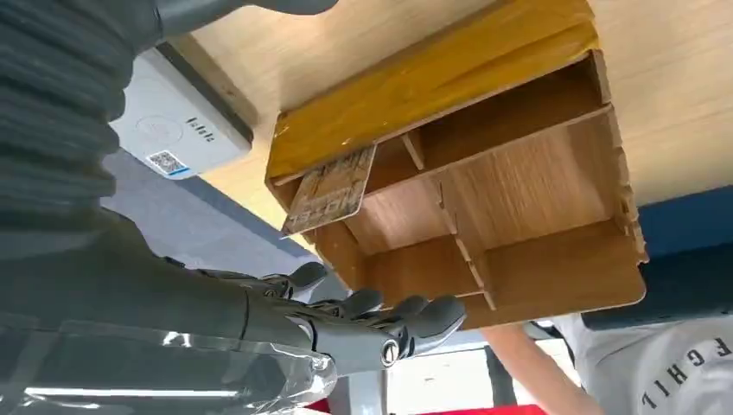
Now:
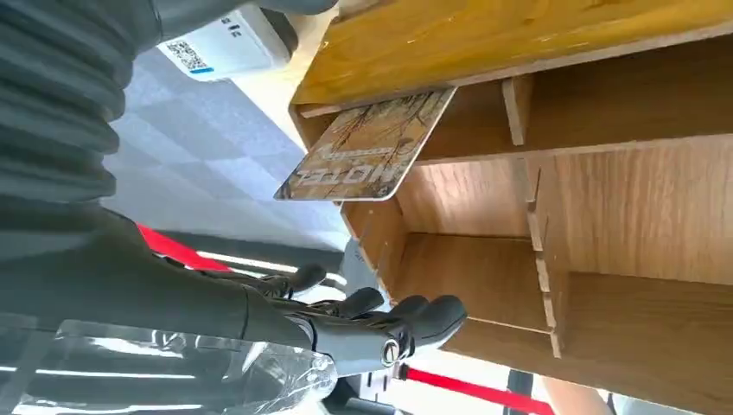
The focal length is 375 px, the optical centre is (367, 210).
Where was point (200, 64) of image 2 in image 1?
[178, 166]
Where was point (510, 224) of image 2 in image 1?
[436, 228]
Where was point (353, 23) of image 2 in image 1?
[293, 117]
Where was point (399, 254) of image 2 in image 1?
[364, 275]
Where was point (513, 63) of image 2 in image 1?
[404, 125]
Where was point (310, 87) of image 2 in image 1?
[276, 164]
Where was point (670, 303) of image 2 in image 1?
[548, 250]
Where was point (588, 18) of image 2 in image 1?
[435, 94]
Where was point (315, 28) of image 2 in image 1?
[263, 123]
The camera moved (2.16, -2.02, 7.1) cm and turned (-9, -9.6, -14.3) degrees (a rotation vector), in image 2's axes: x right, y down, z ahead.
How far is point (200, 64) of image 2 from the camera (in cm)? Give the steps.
In image 1: (178, 166)
Lens distortion: small
Without the rotation = (178, 166) rotated by (9, 9.6, 14.3) degrees = (268, 73)
Disparity in x = 268 − 200 = 68 px
Pixels from centre = 268 − 367 = -99 px
Depth = (focal length × move right − pixels from centre × move ahead) / disparity = (375 × 2.16 − (-99) × 7.1) / 68 = (810 − (-702.9)) / 68 = 1512.9 / 68 = 22.2 cm
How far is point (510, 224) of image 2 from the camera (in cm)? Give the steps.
In image 1: (436, 228)
Lens distortion: small
Without the rotation = (436, 228) rotated by (9, 9.6, 14.3) degrees = (504, 194)
Disparity in y = 194 − 224 = -30 px
Pixels from centre = 194 − 210 = -16 px
Depth = (focal length × move down − pixels from centre × move ahead) / disparity = (375 × (-2.02) − (-16) × 7.1) / (-30) = (-757.5 − (-113.6)) / (-30) = -643.9 / (-30) = 21.5 cm
